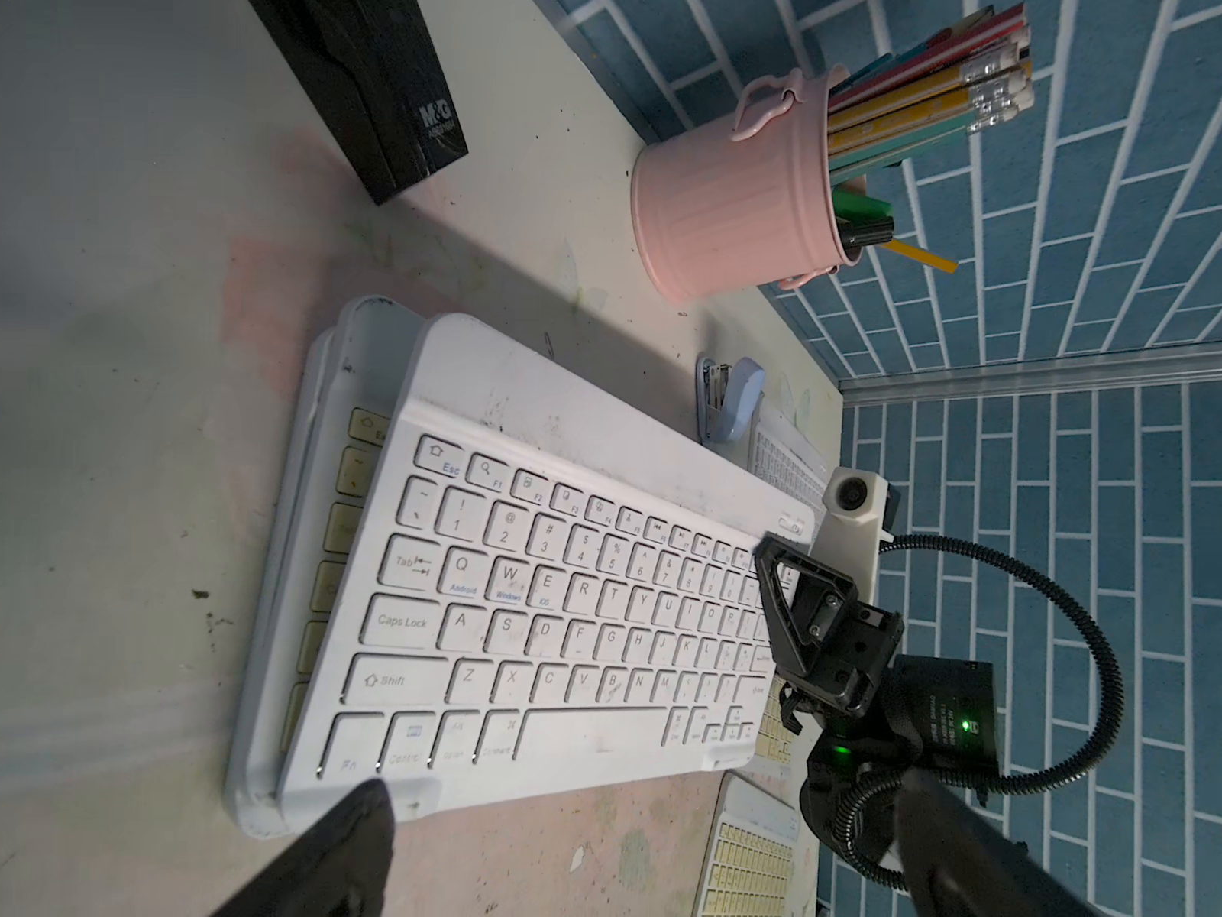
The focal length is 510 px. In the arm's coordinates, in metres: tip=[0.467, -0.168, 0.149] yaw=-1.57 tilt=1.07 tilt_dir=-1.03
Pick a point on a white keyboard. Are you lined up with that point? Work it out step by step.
White keyboard: pixel (511, 638)
Where the gripper would land if lowered vertically: (361, 676)
Offset right in the picture: about 0.045 m
Offset up in the picture: about 0.002 m
Picture right, in the arm's axes = (cos(yaw), sin(yaw)) = (cos(-1.57), sin(-1.57)) = (0.001, -1.000)
Picture up, in the arm's axes = (-sin(yaw), cos(yaw)) = (1.000, 0.001)
Move = offset right * picture right + offset up * picture up = 0.045 * (0.001, -1.000) + 0.002 * (1.000, 0.001) = (0.002, -0.045) m
Goal = tip + move = (0.467, -0.168) + (0.002, -0.045) = (0.469, -0.213) m
Distance to move = sqrt(0.002^2 + (-0.045)^2) = 0.045 m
Lined up (within 0.02 m)? 0.045 >= 0.02, so no
